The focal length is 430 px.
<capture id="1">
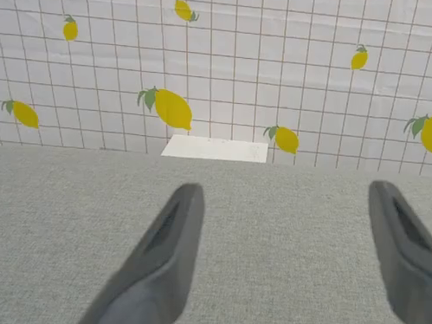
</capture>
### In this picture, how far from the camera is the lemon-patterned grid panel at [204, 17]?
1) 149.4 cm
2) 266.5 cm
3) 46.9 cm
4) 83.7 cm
4) 83.7 cm

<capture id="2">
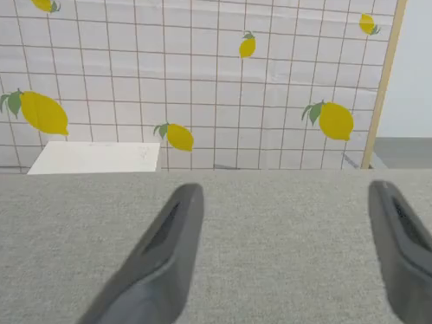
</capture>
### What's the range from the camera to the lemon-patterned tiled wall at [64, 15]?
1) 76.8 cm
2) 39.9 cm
1) 76.8 cm

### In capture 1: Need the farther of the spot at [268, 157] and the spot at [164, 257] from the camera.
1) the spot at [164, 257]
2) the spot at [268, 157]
2) the spot at [268, 157]

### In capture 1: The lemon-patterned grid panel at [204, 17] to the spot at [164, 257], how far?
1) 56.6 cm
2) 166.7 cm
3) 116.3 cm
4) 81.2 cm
4) 81.2 cm

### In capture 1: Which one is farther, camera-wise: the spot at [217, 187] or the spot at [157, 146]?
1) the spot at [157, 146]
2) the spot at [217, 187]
1) the spot at [157, 146]

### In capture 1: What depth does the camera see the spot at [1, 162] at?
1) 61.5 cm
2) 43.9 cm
2) 43.9 cm

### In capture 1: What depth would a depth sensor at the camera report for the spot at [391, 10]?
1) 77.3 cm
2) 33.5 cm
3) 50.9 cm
1) 77.3 cm

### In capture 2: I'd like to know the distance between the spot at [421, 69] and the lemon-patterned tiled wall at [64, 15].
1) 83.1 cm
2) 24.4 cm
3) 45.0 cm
1) 83.1 cm

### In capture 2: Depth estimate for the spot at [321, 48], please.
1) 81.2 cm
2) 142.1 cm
1) 81.2 cm

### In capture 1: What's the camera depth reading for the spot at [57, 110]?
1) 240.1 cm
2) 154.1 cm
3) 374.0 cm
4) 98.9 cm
4) 98.9 cm

